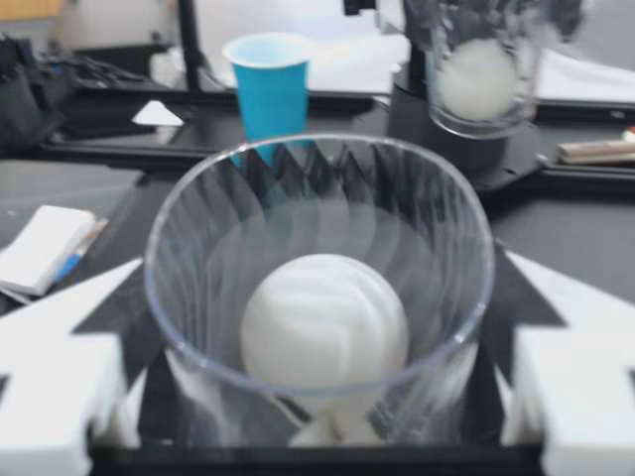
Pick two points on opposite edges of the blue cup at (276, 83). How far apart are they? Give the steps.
Physical span ~ 7.3 cm
Opposite edges: (238, 91), (306, 78)
Span in pixels = sqrt((306 - 238)**2 + (91 - 78)**2) = 69 px
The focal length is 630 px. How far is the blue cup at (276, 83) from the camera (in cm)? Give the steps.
Depth = focal length * physical span / span in pixels = 630 * 7.3 / 69 = 66.7 cm
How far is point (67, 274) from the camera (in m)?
0.54
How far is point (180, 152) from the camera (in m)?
0.70
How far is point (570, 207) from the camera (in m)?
0.62
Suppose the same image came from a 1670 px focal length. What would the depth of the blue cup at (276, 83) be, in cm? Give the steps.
Depth = focal length * physical span / span in pixels = 1670 * 7.3 / 69 = 176.7 cm
